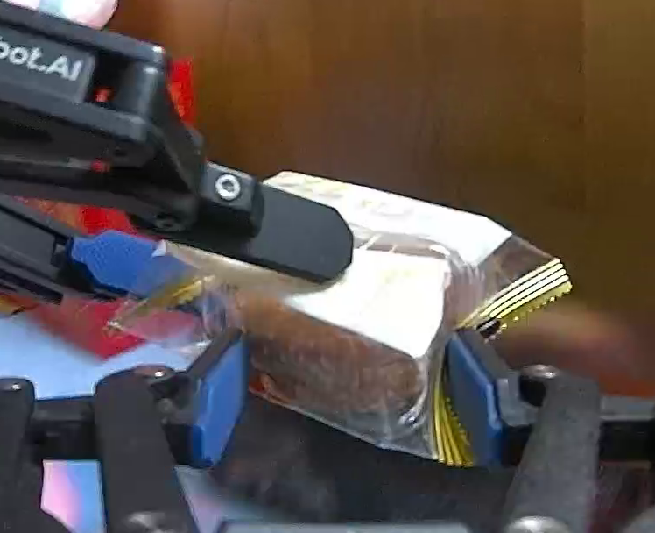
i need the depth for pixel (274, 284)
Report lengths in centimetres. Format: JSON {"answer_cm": 15.4}
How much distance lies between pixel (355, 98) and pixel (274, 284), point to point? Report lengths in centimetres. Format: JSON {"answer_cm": 28.2}
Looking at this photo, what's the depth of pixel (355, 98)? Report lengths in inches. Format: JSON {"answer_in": 16.2}
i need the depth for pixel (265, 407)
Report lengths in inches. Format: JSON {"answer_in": 10.7}
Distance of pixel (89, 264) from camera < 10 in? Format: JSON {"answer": true}
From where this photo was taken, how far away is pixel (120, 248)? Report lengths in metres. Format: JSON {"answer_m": 0.189}
